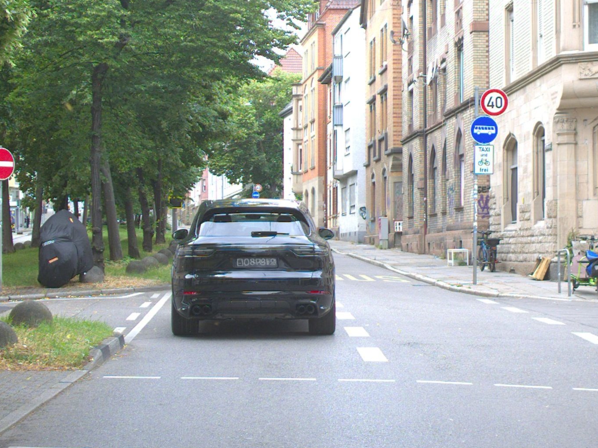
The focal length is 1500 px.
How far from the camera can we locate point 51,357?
13.9m

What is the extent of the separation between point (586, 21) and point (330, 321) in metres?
17.0

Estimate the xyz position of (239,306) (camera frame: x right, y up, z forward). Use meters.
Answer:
(-0.67, -0.92, 16.84)

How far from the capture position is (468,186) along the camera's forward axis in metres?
48.3

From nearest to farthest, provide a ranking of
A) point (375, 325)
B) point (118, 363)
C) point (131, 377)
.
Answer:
1. point (131, 377)
2. point (118, 363)
3. point (375, 325)

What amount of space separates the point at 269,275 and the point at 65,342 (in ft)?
10.5

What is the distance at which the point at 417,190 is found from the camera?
200 feet

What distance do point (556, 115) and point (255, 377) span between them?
2220 cm

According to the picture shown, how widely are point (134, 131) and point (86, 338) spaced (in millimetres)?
23040

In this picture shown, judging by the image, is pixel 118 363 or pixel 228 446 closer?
pixel 228 446

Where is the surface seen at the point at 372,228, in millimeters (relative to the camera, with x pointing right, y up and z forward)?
(3835, -253, 78073)

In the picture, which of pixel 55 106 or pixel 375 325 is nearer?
pixel 375 325

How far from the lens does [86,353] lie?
14.2 meters

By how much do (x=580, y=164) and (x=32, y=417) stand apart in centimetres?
2408

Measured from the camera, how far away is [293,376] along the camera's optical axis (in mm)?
13716

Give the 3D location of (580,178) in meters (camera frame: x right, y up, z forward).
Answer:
(6.22, 1.00, 33.05)

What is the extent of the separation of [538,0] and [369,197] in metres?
42.1

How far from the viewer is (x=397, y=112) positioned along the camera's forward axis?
67794mm

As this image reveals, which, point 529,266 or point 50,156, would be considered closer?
point 529,266

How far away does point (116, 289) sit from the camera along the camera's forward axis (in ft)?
92.4

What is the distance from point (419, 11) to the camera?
60275 mm

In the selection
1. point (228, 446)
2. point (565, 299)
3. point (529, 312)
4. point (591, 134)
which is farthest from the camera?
point (591, 134)

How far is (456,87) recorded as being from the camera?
52811mm
